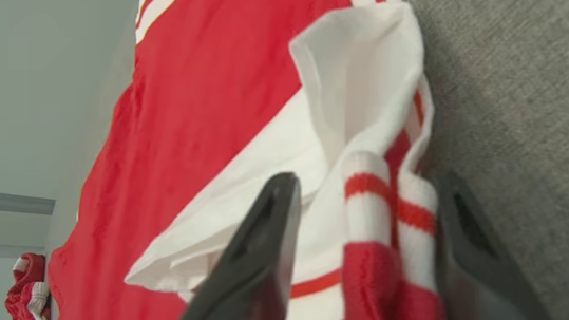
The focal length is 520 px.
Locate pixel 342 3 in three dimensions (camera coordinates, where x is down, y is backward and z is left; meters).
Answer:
(-0.047, -0.155, -0.018)

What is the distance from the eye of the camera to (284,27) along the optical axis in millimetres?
184

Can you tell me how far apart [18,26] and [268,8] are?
0.698 meters

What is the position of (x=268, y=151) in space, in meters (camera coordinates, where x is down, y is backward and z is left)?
(-0.003, -0.183, 0.005)

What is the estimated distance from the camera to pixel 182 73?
0.884 ft

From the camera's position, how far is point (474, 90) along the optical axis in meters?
0.115

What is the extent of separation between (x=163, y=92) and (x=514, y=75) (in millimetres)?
218

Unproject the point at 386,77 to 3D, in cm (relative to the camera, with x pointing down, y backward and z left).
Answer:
(-2.0, -12.4, -2.5)

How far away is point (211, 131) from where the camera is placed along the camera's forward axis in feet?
0.767

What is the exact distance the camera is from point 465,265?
0.080 meters

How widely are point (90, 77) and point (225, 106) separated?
71.1cm

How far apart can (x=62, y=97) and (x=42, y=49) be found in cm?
10.3

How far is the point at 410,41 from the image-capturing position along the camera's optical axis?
123 millimetres

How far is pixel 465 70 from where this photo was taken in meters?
0.118

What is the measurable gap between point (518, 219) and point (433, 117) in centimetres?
3.3

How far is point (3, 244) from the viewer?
40.45 inches

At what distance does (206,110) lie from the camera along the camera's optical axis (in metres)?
0.240
